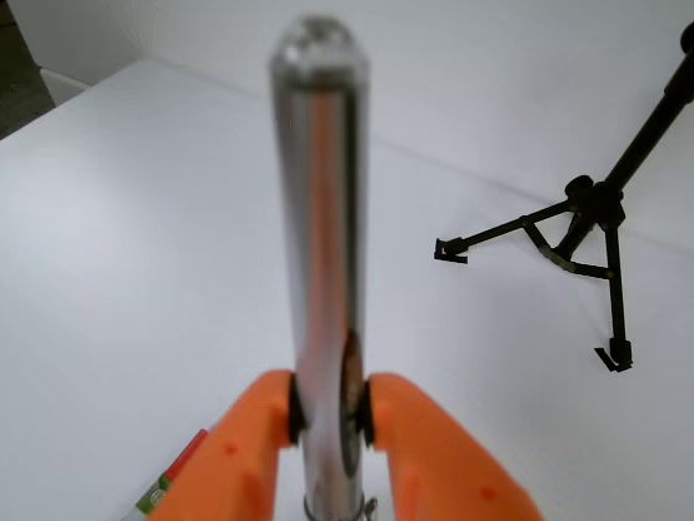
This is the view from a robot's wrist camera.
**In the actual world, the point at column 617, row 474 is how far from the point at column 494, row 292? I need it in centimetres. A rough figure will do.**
It comes to 16 cm.

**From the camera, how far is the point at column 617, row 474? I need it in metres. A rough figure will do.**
About 0.30 m from the camera.

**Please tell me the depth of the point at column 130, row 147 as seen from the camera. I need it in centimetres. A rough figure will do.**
The camera is 48 cm from the point at column 130, row 147.

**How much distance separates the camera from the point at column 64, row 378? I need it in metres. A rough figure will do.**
Roughly 0.31 m.

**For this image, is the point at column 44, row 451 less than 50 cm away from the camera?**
Yes.

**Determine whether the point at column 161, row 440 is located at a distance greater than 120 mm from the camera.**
Yes.

